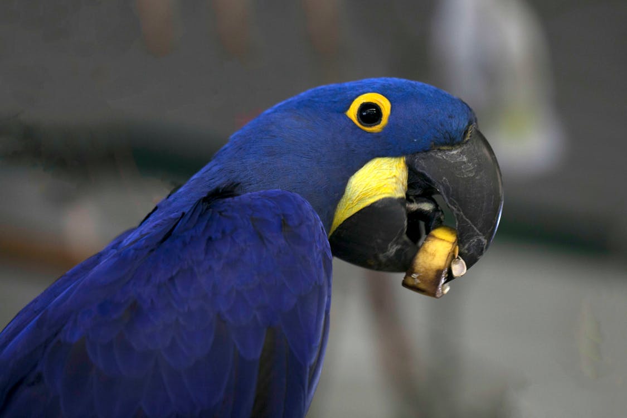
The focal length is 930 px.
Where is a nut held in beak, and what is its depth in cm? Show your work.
Location: (435, 263)
Opposite edges: (420, 292), (452, 228)
Span in pixels = sqrt((452 - 420)**2 + (292 - 228)**2) = 72 px
True span ~ 3.7 cm
Distance from the camera = focal length * true span / span in pixels = 930 * 3.7 / 72 = 47.8 cm
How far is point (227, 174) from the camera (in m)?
0.50
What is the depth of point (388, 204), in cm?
48.6
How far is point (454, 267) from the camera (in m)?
0.48
